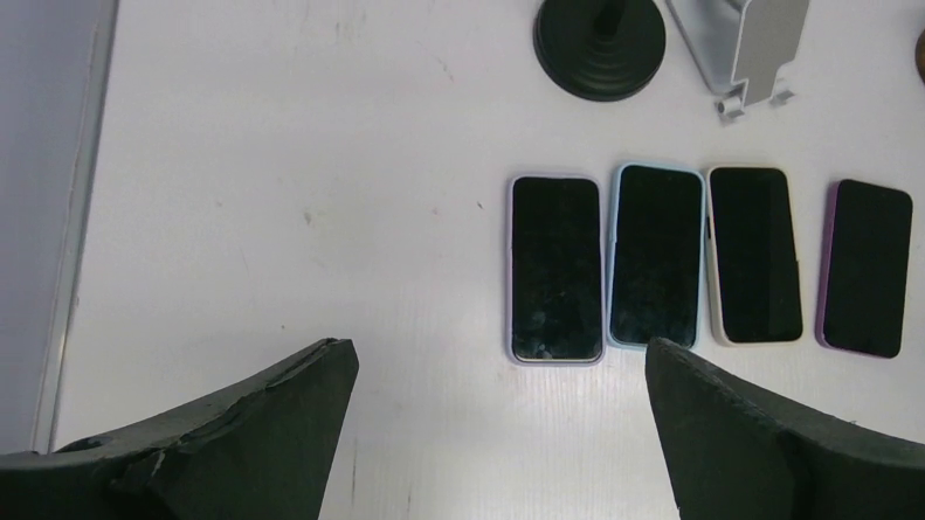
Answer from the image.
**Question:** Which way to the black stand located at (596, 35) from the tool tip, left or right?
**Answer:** right

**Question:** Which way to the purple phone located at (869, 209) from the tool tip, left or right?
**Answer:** right

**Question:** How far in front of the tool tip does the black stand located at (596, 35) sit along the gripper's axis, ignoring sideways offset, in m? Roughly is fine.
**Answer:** around 0.35 meters

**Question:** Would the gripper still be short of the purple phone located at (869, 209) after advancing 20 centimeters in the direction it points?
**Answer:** yes

